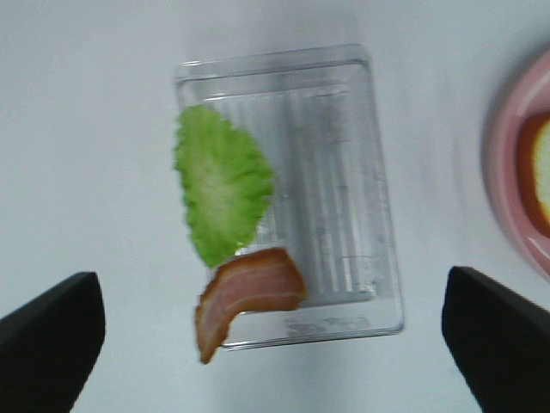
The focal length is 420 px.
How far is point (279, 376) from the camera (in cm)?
34.6
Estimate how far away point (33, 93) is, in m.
0.332
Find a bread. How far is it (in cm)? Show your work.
Location: (534, 142)
Edge pixels: (533, 116), (533, 224)
Span in the image = 224 - 116 = 108 px
True span: about 8.1 cm
Depth = focal length * true span / span in the image = 420 * 8.1 / 108 = 31.5 cm
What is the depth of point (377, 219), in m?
0.339
